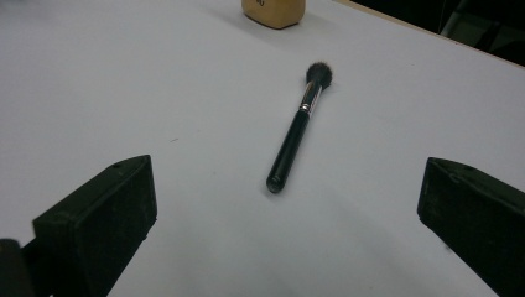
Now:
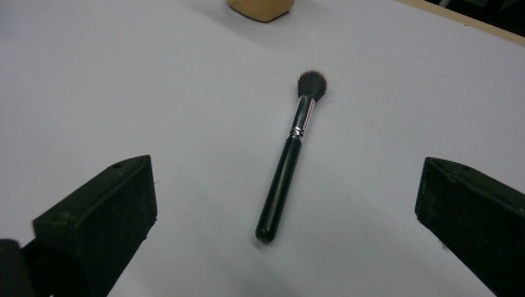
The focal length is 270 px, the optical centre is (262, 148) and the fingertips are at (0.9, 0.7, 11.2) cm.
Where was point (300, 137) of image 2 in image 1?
[308, 112]
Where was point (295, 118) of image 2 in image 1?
[303, 99]
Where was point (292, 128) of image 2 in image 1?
[301, 104]
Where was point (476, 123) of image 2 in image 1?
[472, 123]
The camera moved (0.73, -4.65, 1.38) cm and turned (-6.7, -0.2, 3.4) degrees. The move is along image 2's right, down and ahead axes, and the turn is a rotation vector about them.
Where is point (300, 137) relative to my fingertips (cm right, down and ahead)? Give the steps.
Match in image 1: (308, 112)
Lens distortion: small
Corrected for the turn = (308, 112) rotated by (6.7, 0.2, -3.4) degrees = (307, 76)
Parallax in y = 76 - 137 = -61 px
Pixels from centre = 76 - 148 = -72 px
Depth = (focal length * move down - pixels from centre * move ahead) / parallax = (270 * (-4.65) - (-72) * 1.38) / (-61) = (-1255.5 - (-99.36)) / (-61) = -1156.14 / (-61) = 19.0 cm
Right of the camera = (x - centre x) * depth / focal length = (300 - 262) * 19.0 / 270 = 2.7 cm
Down from the camera = (y - centre y) * depth / focal length = (137 - 148) * 19.0 / 270 = -0.8 cm
From the fingertips = (right, down, depth) - fingertips = (2.7, -0.8, 19.0) - (0.9, 0.7, 11.2) = (1.8, -1.5, 7.8) cm
Between the fingers? no
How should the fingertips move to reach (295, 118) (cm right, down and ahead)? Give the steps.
Match in image 1: (303, 99)
Lens distortion: small
Corrected for the turn = (303, 99) rotated by (6.7, 0.2, -3.4) degrees = (301, 63)
Parallax in y = 63 - 118 = -55 px
Pixels from centre = 63 - 148 = -85 px
Depth = (focal length * move down - pixels from centre * move ahead) / parallax = (270 * (-4.65) - (-85) * 1.38) / (-55) = (-1255.5 - (-117.3)) / (-55) = -1138.2 / (-55) = 20.7 cm
Right of the camera = (x - centre x) * depth / focal length = (295 - 262) * 20.7 / 270 = 2.5 cm
Down from the camera = (y - centre y) * depth / focal length = (118 - 148) * 20.7 / 270 = -2.3 cm
From the fingertips = (right, down, depth) - fingertips = (2.5, -2.3, 20.7) - (0.9, 0.7, 11.2) = (1.6, -3.0, 9.5) cm
Between the fingers? no
